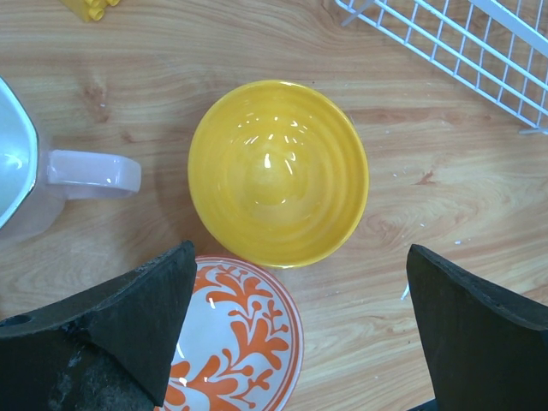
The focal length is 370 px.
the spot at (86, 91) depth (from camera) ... 26.0 centimetres.
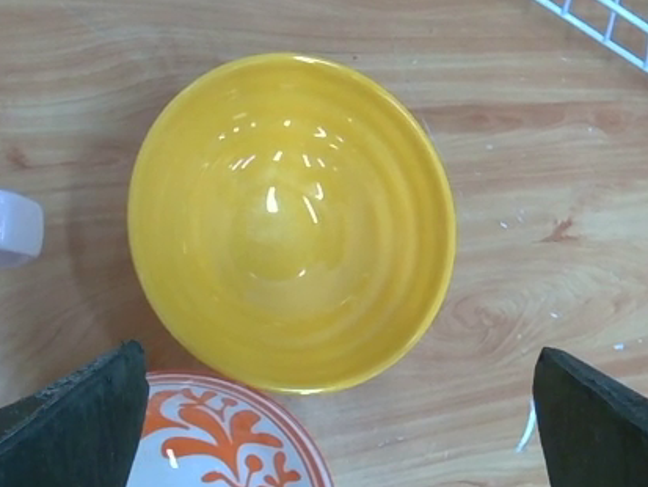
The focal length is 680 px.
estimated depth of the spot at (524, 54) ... 36.2 centimetres.
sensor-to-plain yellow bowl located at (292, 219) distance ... 28.2 centimetres.
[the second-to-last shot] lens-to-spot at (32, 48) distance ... 25.3 centimetres.
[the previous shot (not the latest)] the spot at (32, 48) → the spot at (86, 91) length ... 3.9 centimetres.
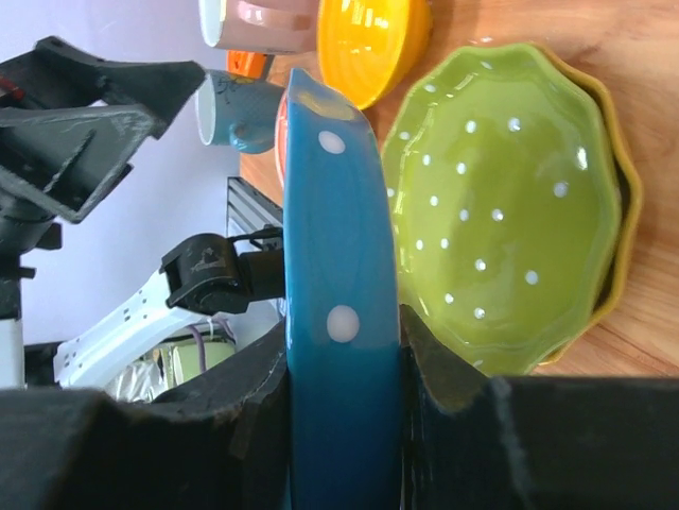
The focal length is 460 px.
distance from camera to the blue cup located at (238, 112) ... 49.9 centimetres.
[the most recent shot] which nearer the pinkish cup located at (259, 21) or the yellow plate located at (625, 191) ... The yellow plate.
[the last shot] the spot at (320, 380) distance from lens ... 9.1 centimetres.
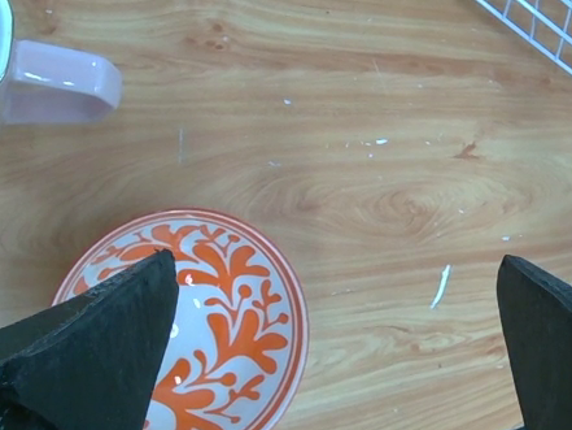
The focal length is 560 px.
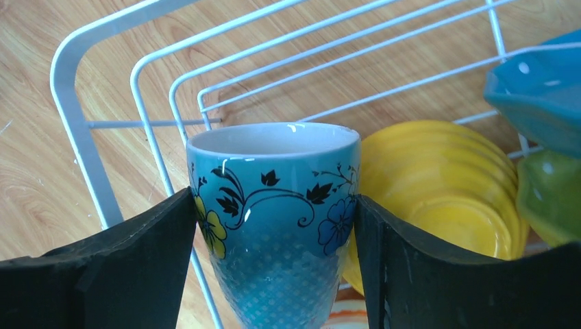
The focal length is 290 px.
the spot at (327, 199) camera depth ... 11.2 centimetres.
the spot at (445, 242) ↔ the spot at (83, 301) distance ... 9.2 centimetres.
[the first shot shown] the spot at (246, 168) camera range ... 26.9 centimetres.
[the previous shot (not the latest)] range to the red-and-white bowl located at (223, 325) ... 29.6 centimetres.
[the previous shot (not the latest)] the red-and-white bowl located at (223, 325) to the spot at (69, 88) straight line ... 14.6 centimetres.
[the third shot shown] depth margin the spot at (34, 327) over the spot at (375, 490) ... 69.3 centimetres.
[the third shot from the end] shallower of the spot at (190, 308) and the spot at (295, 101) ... The spot at (295, 101).
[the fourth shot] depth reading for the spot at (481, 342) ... 38.6 centimetres.
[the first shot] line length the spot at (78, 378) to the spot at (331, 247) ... 19.4 centimetres.
